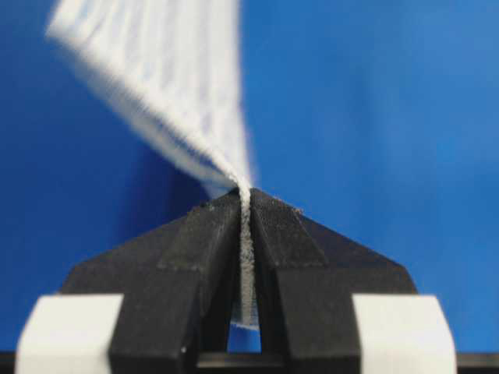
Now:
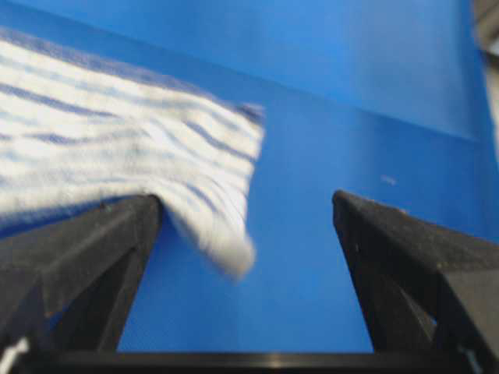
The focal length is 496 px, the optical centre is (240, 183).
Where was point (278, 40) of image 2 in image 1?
out of view
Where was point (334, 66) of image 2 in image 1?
out of view
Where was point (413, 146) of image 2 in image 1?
out of view
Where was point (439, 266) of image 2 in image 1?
on the gripper
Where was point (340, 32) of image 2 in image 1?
out of view
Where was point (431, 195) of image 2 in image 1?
out of view
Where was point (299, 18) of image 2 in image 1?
out of view
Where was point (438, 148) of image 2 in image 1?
out of view
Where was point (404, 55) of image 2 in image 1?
out of view
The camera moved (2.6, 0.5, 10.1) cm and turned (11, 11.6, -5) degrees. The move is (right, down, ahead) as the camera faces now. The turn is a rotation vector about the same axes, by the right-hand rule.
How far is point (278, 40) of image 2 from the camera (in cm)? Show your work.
Same point in image 1: out of view, so can't triangulate
Depth ≈ 31.6 cm
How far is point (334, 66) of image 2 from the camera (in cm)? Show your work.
Same point in image 1: out of view, so can't triangulate
Depth ≈ 32.4 cm
